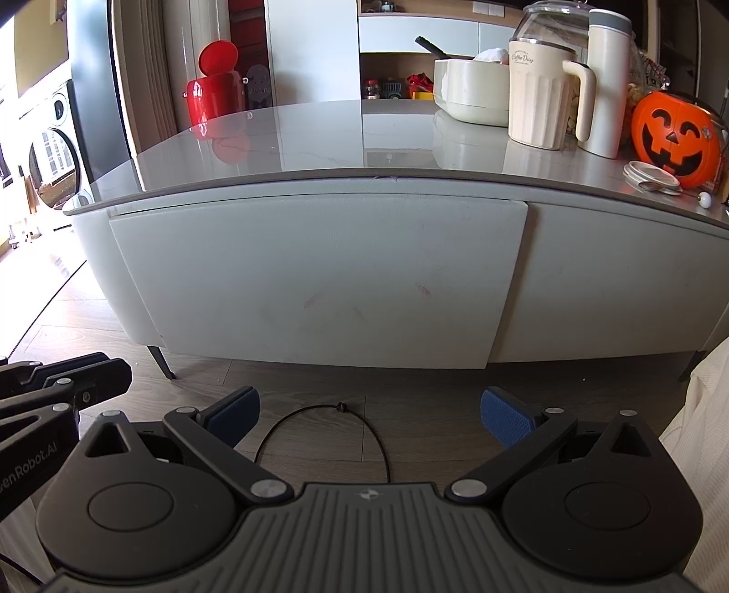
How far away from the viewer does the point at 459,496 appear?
5.3cm

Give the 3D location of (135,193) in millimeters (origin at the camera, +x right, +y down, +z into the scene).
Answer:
(-282, -137, 319)

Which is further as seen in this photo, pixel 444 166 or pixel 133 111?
pixel 133 111

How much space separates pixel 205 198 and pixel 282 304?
158mm

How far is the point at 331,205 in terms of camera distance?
31.7 cm

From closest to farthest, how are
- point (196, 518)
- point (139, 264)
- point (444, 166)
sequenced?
1. point (196, 518)
2. point (444, 166)
3. point (139, 264)

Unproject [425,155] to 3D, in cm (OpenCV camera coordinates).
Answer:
(5.4, -14.9, 30.7)

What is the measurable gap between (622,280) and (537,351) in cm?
15.0

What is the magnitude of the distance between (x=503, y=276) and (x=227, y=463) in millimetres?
340

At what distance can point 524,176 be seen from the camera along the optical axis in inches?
10.62

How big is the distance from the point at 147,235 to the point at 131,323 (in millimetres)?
202

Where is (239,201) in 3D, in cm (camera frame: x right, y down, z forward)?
(-13.6, -11.0, 32.3)

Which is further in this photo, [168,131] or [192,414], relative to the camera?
[168,131]

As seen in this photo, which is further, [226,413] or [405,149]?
[405,149]

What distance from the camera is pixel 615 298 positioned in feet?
1.107

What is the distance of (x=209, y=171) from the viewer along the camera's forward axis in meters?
0.333

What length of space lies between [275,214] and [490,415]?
0.950 feet

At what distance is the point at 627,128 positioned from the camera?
368 millimetres

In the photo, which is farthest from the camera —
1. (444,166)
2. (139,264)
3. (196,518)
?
(139,264)

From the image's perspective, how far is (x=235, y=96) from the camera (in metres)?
1.296

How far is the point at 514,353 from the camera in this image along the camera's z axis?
1.383 feet

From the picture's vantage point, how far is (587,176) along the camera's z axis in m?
0.280

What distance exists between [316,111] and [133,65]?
4.270ft
